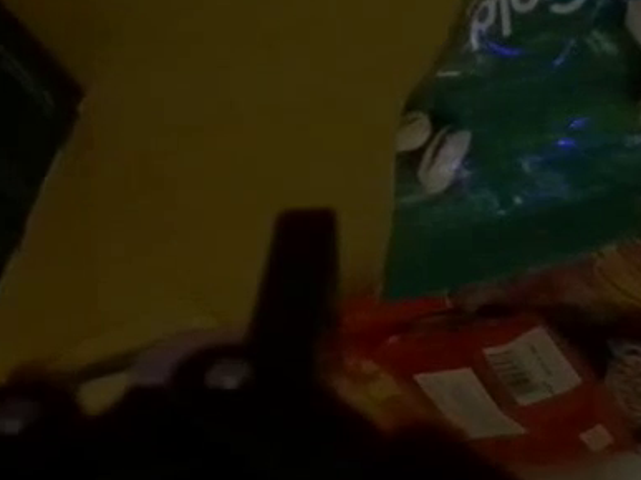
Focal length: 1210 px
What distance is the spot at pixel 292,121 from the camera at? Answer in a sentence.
From where the picture was taken, the spot at pixel 292,121 is about 539 millimeters away.
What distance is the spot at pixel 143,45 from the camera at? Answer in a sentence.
From where the picture was taken, the spot at pixel 143,45 is about 518 millimeters away.
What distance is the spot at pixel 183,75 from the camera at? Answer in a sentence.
From where the picture was taken, the spot at pixel 183,75 is about 527 millimeters away.
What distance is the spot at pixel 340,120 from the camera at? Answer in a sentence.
From where the picture was taken, the spot at pixel 340,120 is about 533 millimeters away.
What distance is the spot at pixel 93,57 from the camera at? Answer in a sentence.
From where the picture was taken, the spot at pixel 93,57 is about 529 millimeters away.
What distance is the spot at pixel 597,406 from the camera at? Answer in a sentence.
From where the picture was taken, the spot at pixel 597,406 is about 576 millimeters away.
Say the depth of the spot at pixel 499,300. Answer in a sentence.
The spot at pixel 499,300 sits 571 millimeters from the camera.
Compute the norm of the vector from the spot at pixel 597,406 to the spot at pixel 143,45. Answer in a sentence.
From the spot at pixel 597,406 to the spot at pixel 143,45 it is 268 millimeters.
